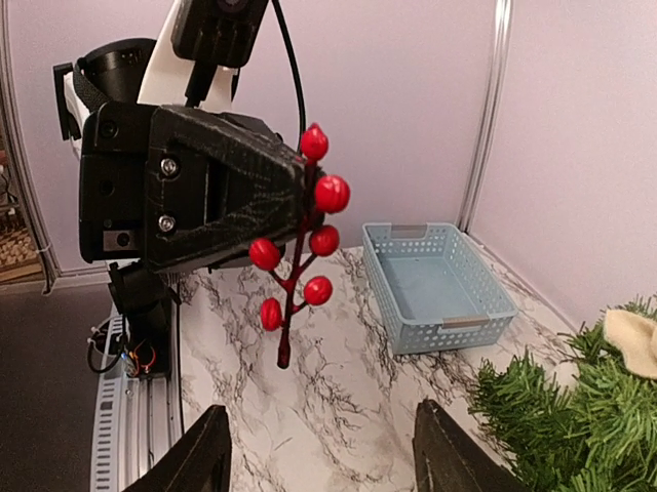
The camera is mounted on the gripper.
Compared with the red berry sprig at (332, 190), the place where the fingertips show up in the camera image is lower.
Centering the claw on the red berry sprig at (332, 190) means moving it 2 mm right and 63 mm up.
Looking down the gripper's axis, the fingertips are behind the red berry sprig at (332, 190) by 17 mm.
